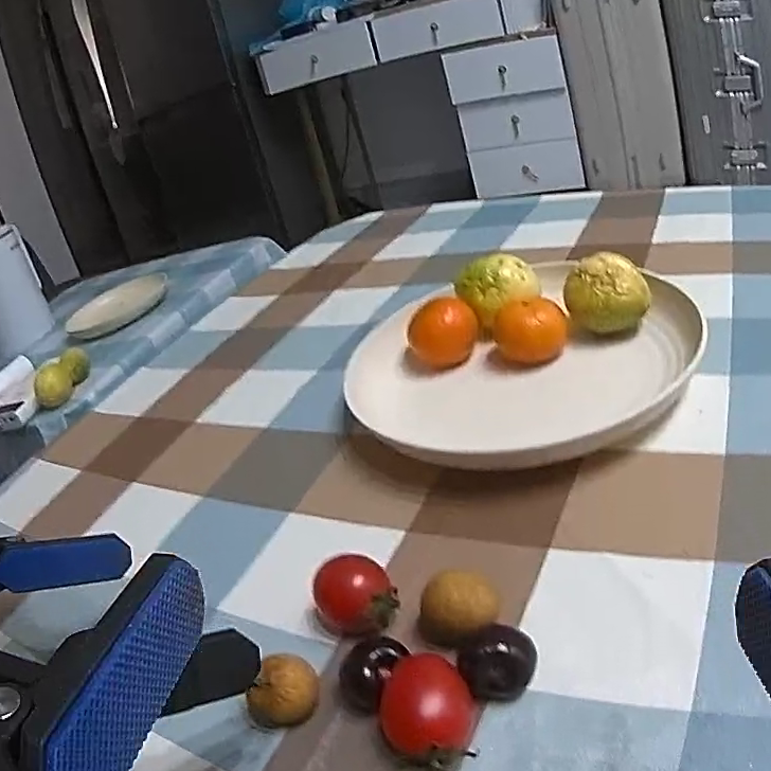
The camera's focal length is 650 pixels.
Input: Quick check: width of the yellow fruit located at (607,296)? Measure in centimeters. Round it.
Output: Around 5 centimeters across.
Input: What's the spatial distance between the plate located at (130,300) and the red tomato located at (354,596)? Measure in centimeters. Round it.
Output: Straight line: 94 centimeters.
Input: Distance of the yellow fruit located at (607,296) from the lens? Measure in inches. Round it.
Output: I'd say 14 inches.
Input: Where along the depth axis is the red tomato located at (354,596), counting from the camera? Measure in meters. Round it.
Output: Somewhere near 0.22 meters.
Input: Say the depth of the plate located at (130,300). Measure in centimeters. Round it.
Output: Around 97 centimeters.
